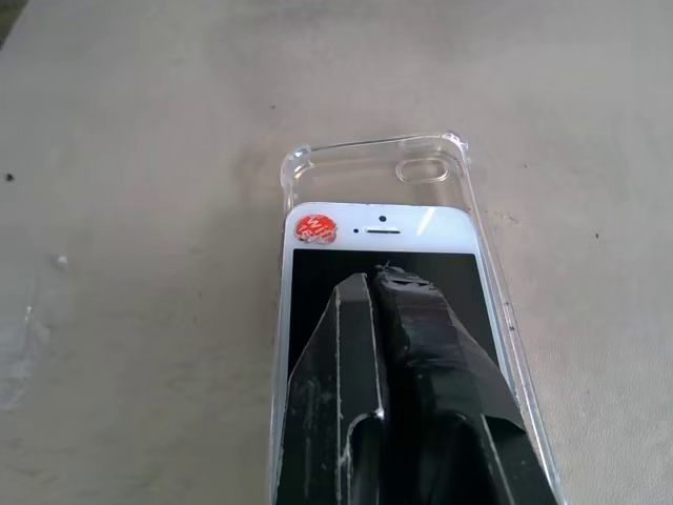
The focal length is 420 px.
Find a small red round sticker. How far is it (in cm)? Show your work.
Location: (311, 226)
Endpoints: (296, 228), (335, 228)
Apparent span = 335 - 296 = 39 px
Physical span ≈ 1.2 cm
Distance from the camera = focal length × physical span / apparent span = 420 × 1.2 / 39 = 12.9 cm
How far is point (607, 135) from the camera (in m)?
0.149
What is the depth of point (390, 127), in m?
0.154
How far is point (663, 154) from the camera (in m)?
0.143
